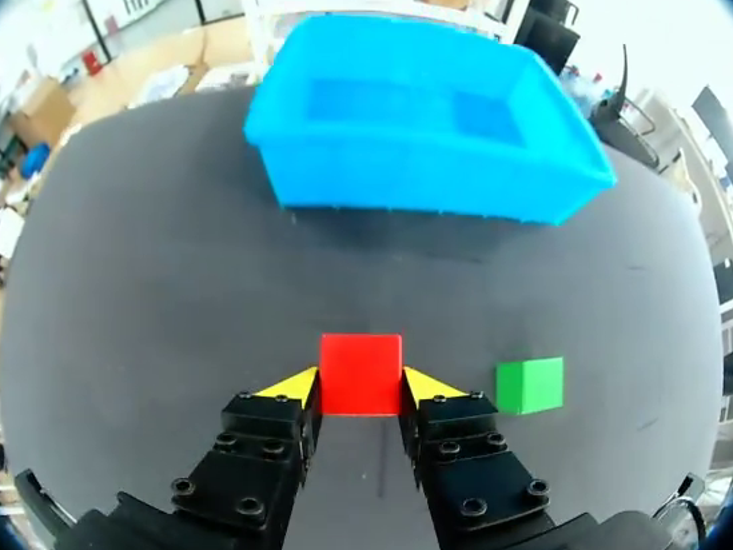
(1) Would the red cube @ 361,373 be more than 60 millimeters from the camera in this shot? Write 1 for yes and 0 for no.
Solution: 1
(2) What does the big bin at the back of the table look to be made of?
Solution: Plastic
(3) Find the depth of the spot at 346,168.
Solution: 143 millimeters, roughly.
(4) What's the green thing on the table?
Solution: A green block
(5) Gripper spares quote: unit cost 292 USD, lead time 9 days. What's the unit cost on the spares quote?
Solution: 292 USD
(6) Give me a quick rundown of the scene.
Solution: A black gripper with yellow fingertips is holding a red block above a dark grey table. A green block sits to the right, and an open blue bin is at the far side. The background is a cluttered, brightly lit room.
